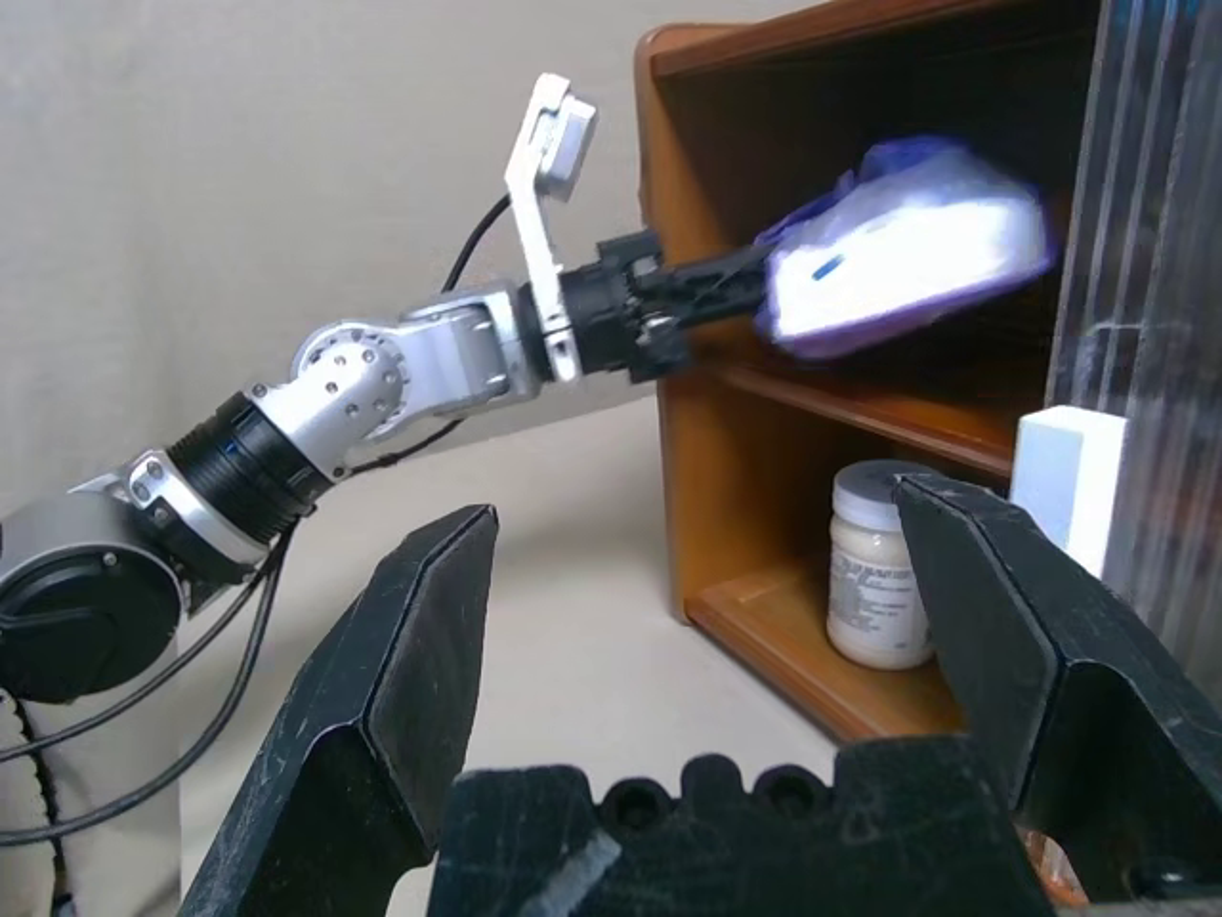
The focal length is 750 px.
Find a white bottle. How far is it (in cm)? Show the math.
Pixel: (875, 612)
Endpoints: (878, 461), (880, 667)
Size in pixels = sqrt((880 - 878)^2 + (667 - 461)^2) = 206 px
True size: about 10.8 cm
Distance from the camera = focal length * true size / size in pixels = 750 * 10.8 / 206 = 39.3 cm
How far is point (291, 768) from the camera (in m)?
0.06
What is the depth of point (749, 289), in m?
0.32
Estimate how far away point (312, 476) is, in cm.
30.9
